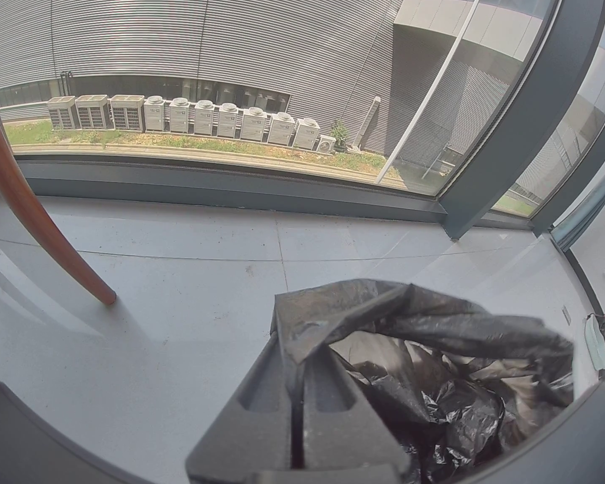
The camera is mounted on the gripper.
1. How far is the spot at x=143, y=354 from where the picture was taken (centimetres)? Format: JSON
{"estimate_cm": 26.3}
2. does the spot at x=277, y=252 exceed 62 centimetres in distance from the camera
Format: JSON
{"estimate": false}
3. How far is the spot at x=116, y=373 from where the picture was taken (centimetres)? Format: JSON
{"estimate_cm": 23.0}
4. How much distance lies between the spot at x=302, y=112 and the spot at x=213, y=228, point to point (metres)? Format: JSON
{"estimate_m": 0.319}
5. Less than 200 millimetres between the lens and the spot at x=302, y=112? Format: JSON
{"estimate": false}
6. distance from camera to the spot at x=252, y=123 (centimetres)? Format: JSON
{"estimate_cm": 42.5}
